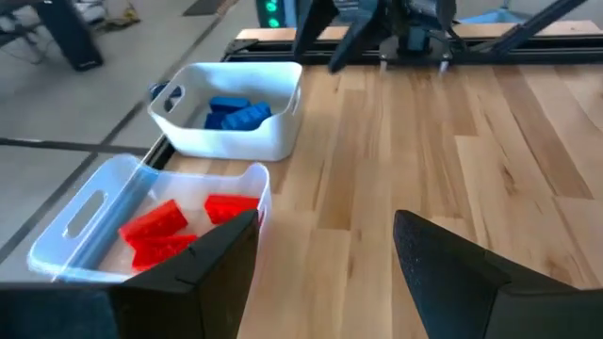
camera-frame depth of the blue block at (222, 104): 18.5 inches
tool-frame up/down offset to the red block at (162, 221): down by 4.3 inches
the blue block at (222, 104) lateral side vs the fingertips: left
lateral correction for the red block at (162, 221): left
